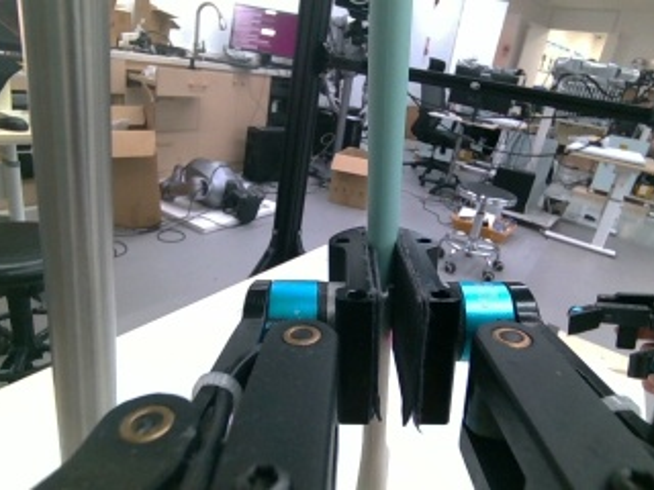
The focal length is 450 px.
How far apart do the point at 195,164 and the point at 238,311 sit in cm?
230.7

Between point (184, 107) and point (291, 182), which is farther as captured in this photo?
point (184, 107)

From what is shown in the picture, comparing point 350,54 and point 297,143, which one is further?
point 297,143

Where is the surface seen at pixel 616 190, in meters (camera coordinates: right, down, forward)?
(2.138, -0.400, 3.214)

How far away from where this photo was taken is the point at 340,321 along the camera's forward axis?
8.2cm

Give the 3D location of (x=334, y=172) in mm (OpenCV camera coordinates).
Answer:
(54, -530, 3246)

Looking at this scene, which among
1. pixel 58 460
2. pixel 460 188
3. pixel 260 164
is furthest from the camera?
pixel 260 164

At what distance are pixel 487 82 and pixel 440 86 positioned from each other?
0.14m

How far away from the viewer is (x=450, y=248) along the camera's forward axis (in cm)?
258.6

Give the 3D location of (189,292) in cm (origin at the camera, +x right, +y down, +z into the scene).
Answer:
(-57.9, 20.2, 187.8)

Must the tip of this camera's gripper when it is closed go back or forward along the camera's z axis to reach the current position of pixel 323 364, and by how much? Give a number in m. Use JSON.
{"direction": "back", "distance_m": 0.049}

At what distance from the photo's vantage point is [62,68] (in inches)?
4.25

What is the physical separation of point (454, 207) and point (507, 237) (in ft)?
2.44

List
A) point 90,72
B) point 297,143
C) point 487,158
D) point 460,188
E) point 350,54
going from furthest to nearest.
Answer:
point 487,158, point 460,188, point 297,143, point 350,54, point 90,72

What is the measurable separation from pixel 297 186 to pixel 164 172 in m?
1.61

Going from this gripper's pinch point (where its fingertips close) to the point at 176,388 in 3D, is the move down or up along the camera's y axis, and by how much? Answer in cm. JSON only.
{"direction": "down", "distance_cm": 14.7}

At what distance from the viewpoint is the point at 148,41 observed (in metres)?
2.88

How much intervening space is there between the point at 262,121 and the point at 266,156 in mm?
393

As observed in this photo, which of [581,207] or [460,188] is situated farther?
[581,207]

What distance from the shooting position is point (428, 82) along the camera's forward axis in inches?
50.28

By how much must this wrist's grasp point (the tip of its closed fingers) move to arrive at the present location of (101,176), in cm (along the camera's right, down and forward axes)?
(-7.4, -2.6, 1.0)

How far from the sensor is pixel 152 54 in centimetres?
281.4

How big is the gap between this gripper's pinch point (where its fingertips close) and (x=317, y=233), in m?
2.58

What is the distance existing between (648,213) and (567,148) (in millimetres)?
1499

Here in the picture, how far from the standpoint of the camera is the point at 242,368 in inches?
2.80

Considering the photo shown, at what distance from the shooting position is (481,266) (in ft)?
8.30

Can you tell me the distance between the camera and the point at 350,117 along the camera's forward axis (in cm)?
402.1
